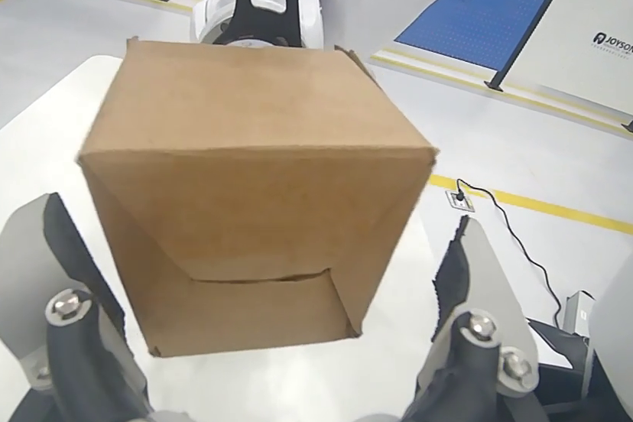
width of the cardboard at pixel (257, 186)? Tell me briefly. The cardboard at pixel (257, 186): about 8.1 cm.
